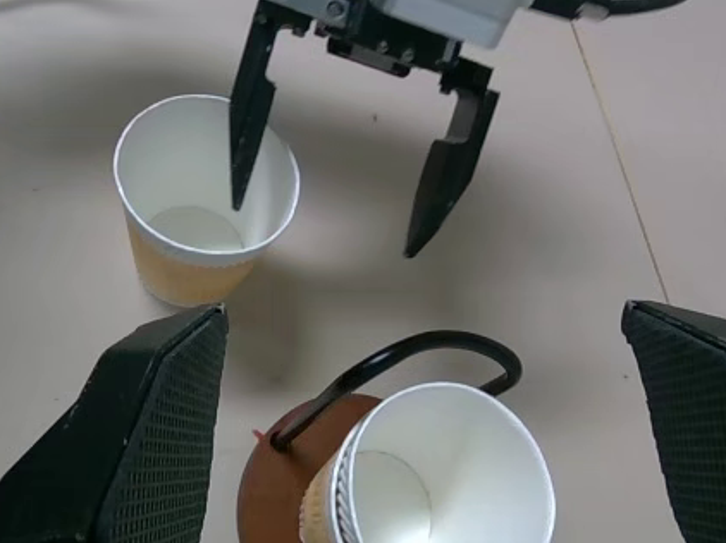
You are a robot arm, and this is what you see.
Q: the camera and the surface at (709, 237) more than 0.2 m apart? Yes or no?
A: yes
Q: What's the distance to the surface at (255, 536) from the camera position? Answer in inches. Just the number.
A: 11.6
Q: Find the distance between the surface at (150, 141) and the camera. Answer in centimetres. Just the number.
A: 28.2
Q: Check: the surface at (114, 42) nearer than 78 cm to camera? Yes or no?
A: yes
